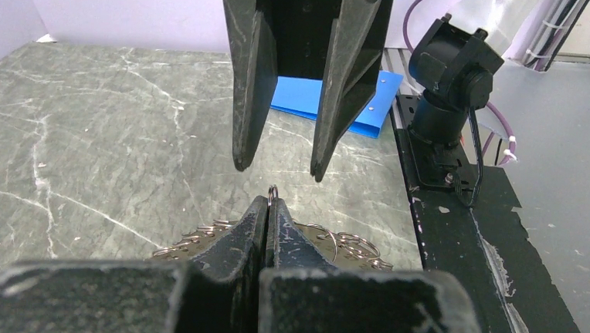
How far away does the spot at (186,6) sit from the point where this was shot? Roughly is fine. Reply in plain English.
Answer:
The spot at (186,6) sits about 65 centimeters away.
How far away does the spot at (589,15) sit from the point where this was shot? Roughly is fine. Reply in plain English.
Answer:
The spot at (589,15) sits about 66 centimeters away.
How far away does the spot at (510,311) sit from the point where this was shot? Roughly is fine. Reply in plain English.
Answer:
The spot at (510,311) sits about 29 centimeters away.
How far away does the spot at (444,82) sit from the point where this was shot? Roughly is fine. Reply in plain English.
Answer:
The spot at (444,82) sits about 36 centimeters away.
How far away does the spot at (25,196) sit from the point where this was shot? Roughly is fine. Reply in plain English.
Answer:
The spot at (25,196) sits about 37 centimeters away.
